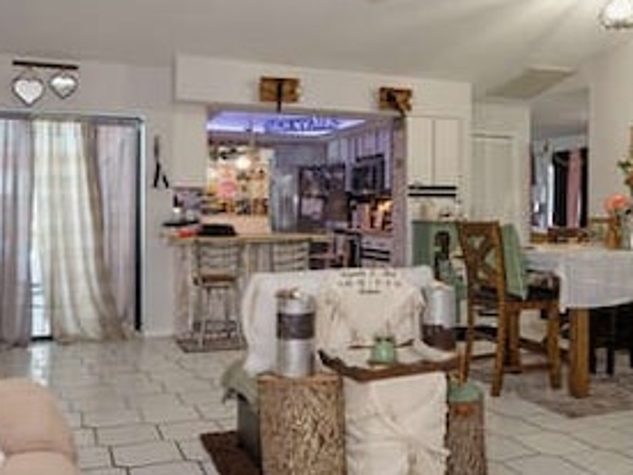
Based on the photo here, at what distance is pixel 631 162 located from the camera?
5644 millimetres

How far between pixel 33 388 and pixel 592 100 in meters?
6.22

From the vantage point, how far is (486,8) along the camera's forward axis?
5.67 meters

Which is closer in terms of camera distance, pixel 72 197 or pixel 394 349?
pixel 394 349

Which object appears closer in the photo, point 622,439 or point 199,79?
point 622,439

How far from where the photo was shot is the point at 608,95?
6.93m

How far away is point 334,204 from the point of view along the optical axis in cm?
893

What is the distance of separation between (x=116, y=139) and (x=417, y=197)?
9.11ft

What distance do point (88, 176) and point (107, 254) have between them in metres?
0.67

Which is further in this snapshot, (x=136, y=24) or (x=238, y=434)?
(x=136, y=24)

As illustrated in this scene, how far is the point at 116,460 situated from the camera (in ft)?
11.6

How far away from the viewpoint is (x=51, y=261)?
624 centimetres

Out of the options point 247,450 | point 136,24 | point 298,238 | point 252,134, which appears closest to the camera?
point 247,450

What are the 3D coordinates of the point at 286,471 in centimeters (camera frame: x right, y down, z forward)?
(-10, 83, 284)

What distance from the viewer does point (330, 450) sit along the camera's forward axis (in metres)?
2.83

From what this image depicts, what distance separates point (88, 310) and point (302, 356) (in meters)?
3.93

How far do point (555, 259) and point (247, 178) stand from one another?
5571 millimetres

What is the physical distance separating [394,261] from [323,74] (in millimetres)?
1964

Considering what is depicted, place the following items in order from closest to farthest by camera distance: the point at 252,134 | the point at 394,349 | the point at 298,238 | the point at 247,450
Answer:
the point at 394,349 → the point at 247,450 → the point at 298,238 → the point at 252,134

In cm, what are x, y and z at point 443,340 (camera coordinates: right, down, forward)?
(52, 40, 305)

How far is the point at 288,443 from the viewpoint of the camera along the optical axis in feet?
9.27

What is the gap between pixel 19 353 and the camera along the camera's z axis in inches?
231

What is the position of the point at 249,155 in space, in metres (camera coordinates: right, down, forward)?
(-0.84, -1.07, 9.49)
